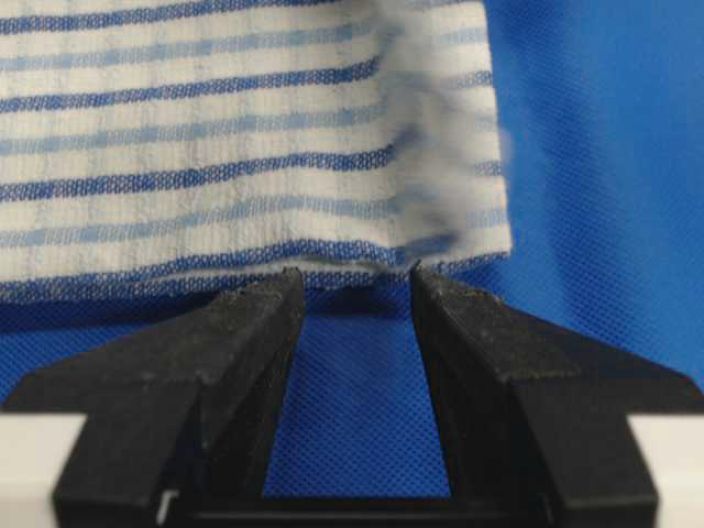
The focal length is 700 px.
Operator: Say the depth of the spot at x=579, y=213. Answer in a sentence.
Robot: It's 18.8 cm away.
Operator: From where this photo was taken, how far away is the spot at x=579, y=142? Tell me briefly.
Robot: Roughly 19.5 cm.
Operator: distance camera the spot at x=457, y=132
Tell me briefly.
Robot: 17.9 cm.
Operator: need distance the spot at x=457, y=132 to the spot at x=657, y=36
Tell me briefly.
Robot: About 7.5 cm, straight-line.
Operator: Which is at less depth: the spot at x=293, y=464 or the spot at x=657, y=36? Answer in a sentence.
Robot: The spot at x=293, y=464 is closer to the camera.
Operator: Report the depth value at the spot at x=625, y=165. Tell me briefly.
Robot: Estimated at 19.3 cm.
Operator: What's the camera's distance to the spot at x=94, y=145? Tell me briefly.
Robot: 18.6 cm.
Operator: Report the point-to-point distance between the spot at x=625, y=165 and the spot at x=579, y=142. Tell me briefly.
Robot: Close to 1.4 cm.
